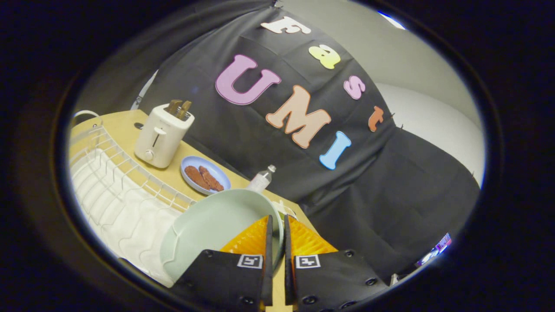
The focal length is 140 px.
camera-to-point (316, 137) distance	87.3 cm.
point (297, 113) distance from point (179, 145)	65.6 cm.
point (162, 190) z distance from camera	27.3 cm.
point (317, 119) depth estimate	83.5 cm.
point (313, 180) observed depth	95.4 cm.
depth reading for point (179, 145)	50.7 cm.
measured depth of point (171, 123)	27.4 cm.
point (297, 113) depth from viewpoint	78.4 cm.
